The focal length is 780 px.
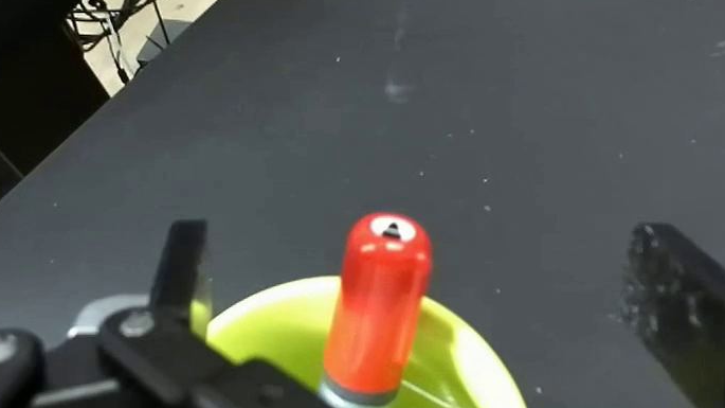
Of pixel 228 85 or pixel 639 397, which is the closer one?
pixel 639 397

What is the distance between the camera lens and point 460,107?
0.328 m

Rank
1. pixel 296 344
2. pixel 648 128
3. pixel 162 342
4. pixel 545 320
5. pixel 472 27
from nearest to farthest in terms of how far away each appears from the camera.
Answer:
pixel 162 342 → pixel 296 344 → pixel 545 320 → pixel 648 128 → pixel 472 27

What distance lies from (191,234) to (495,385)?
7.1 centimetres

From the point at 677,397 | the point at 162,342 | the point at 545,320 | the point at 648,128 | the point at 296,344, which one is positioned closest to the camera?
the point at 162,342

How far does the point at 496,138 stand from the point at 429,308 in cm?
15.4

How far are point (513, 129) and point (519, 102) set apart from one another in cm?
1.5

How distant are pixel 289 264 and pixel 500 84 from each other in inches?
4.58

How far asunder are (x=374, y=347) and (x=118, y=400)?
67 millimetres

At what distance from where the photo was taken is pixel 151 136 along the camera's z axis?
354mm

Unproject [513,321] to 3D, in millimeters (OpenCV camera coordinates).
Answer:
(51, 40, 274)

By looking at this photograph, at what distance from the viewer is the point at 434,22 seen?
14.05 inches

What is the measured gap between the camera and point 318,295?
183 mm

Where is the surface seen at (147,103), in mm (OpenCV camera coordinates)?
(-104, -49, 365)

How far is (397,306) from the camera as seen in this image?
0.161 meters

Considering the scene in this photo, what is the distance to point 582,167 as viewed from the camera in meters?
0.302

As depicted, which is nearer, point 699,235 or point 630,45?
point 699,235

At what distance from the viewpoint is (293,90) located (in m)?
0.351

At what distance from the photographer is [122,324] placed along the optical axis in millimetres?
111

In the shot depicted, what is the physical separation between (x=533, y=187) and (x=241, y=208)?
0.116 meters

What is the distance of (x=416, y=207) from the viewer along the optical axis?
12.03 inches

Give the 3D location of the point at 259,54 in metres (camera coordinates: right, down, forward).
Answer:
(-0.050, -0.072, 0.368)
